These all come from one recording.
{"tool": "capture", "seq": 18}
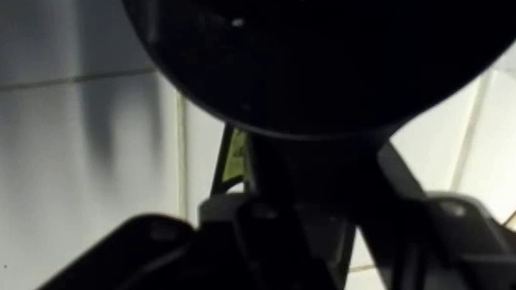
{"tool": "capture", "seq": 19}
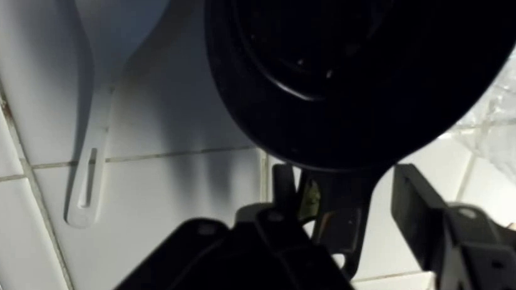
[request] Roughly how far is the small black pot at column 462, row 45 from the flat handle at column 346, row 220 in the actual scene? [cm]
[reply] 7.1cm
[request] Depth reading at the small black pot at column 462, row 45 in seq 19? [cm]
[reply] 14.2cm
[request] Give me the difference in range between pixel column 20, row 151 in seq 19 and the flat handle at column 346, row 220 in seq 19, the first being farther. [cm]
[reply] 2.7cm
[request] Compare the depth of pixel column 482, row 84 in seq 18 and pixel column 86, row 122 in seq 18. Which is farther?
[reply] Pixel column 482, row 84 in seq 18
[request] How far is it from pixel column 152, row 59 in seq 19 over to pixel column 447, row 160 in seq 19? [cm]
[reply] 16.1cm
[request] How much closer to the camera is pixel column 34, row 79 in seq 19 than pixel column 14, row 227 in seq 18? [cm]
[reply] 6.4cm
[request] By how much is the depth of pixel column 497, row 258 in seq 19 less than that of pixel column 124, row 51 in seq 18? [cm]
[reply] 11.4cm
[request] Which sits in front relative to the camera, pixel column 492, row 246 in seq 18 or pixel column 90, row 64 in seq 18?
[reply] Pixel column 492, row 246 in seq 18
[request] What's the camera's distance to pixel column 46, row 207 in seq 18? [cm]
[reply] 24.0cm
